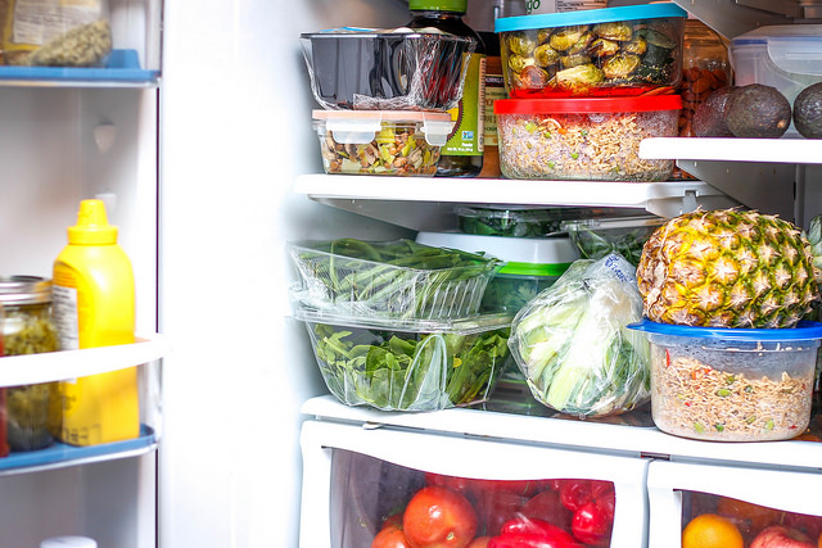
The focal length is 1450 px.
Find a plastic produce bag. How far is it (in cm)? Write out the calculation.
Position in the image: (585, 340)
Opposite edges: (579, 415), (591, 259)
Size in the image = √((591 − 579)² + (415 − 259)²) = 156 px
Physical size ≈ 14.6 cm
Distance from the camera = focal length × physical size ÷ size in the image = 1450 × 14.6 ÷ 156 = 135.7 cm
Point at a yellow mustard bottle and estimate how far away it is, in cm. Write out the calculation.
Position in the image: (96, 326)
Opposite edges: (89, 200), (102, 442)
Size in the image = √((102 − 89)² + (442 − 200)²) = 242 px
Physical size ≈ 18.9 cm
Distance from the camera = focal length × physical size ÷ size in the image = 1450 × 18.9 ÷ 242 = 113.2 cm
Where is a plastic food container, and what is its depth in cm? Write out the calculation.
Position in the image: (407, 358)
Opposite edges: (315, 353), (507, 361)
Size in the image = √((507 − 315)² + (361 − 353)²) = 192 px
Physical size ≈ 18.4 cm
Distance from the camera = focal length × physical size ÷ size in the image = 1450 × 18.4 ÷ 192 = 139.0 cm
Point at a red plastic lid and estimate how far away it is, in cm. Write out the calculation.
Position in the image: (587, 104)
Opposite edges: (493, 107), (681, 102)
Size in the image = √((681 − 493)² + (107 − 102)²) = 188 px
Physical size ≈ 17.5 cm
Distance from the camera = focal length × physical size ÷ size in the image = 1450 × 17.5 ÷ 188 = 135.0 cm
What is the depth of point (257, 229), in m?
1.36
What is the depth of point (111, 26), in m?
1.13
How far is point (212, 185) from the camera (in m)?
1.32
